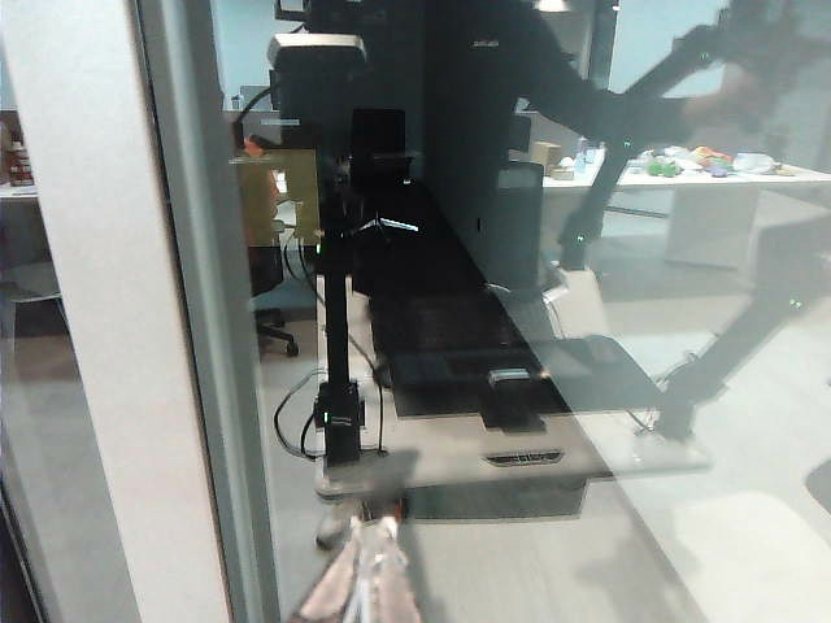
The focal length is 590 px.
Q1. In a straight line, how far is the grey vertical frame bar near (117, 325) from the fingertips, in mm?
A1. 141

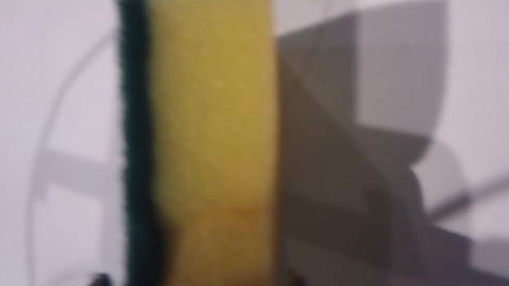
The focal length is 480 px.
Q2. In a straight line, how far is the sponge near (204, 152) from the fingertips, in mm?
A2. 25

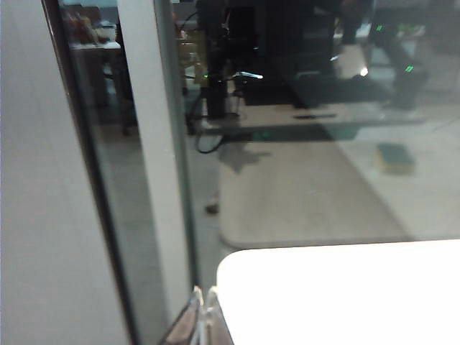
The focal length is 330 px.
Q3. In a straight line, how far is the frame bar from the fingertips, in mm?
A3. 299

